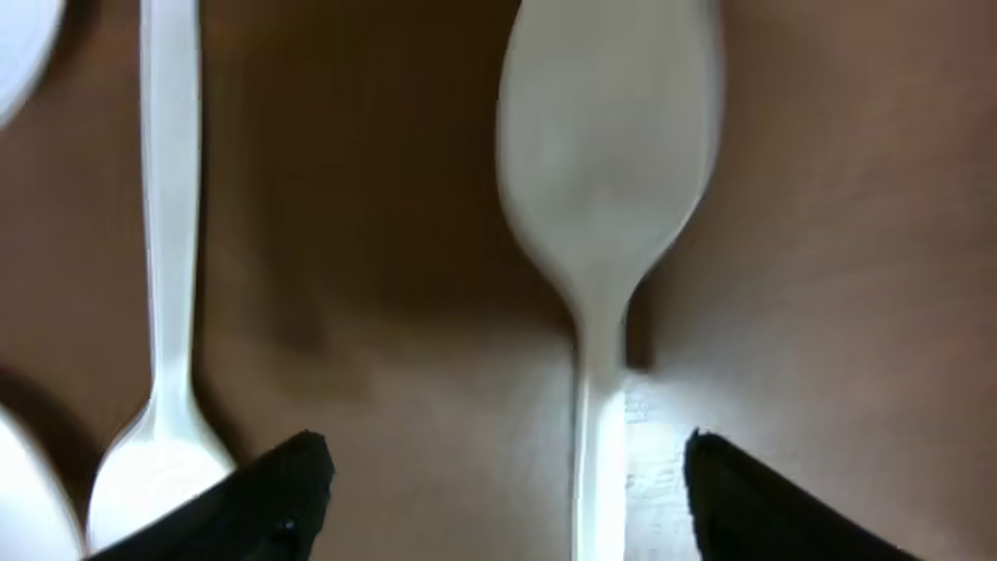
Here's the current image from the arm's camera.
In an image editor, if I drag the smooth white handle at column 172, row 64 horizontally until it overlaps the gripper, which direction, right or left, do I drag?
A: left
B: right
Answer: B: right
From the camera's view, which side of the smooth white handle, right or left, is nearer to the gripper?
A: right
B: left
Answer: A: right
